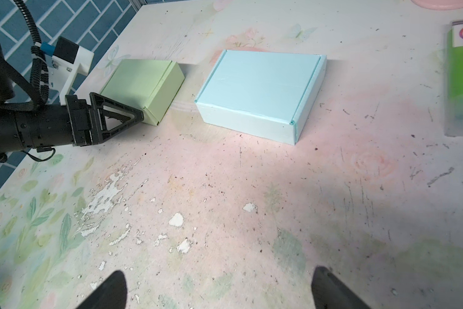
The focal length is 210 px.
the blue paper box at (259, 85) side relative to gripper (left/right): Right
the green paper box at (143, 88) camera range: 378 mm
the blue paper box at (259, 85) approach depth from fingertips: 230 mm
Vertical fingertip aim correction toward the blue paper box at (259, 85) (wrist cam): Up
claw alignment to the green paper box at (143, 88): Left by 126 mm, up by 23 mm
